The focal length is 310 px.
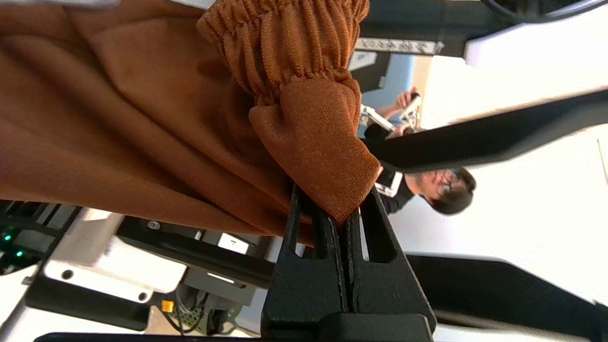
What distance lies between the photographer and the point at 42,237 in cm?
74.5

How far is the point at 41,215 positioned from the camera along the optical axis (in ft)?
2.363

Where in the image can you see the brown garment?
[142, 118]
